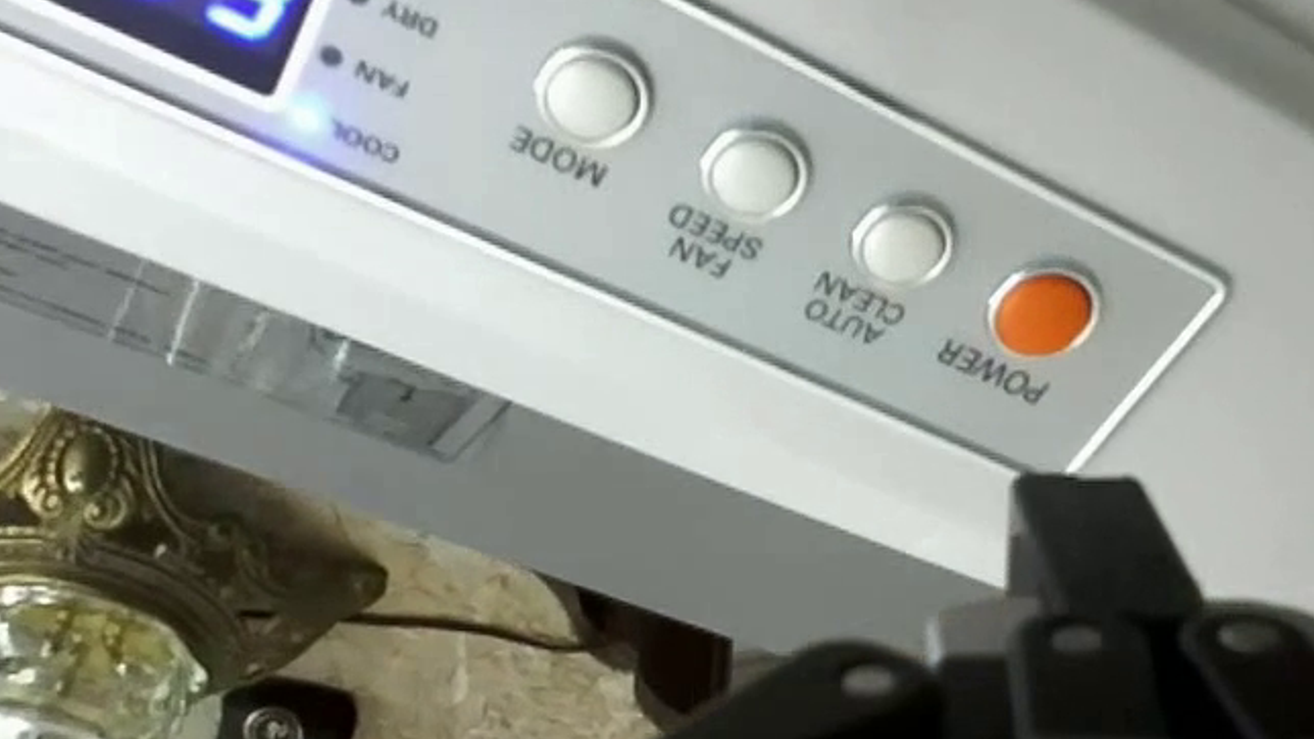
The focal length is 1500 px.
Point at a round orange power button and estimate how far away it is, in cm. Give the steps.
Position in the image: (1041, 313)
Opposite edges: (988, 313), (1098, 313)
Span in pixels = 1098 - 988 = 110 px
True span ≈ 1.7 cm
Depth = focal length × true span / span in pixels = 1500 × 1.7 / 110 = 23.2 cm
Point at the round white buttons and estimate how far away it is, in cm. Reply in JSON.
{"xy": [755, 176], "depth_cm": 21.3}
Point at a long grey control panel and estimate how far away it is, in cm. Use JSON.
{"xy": [462, 80], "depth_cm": 20.2}
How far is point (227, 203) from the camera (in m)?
0.210
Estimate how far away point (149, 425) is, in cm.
32.0
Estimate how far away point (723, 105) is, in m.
0.207
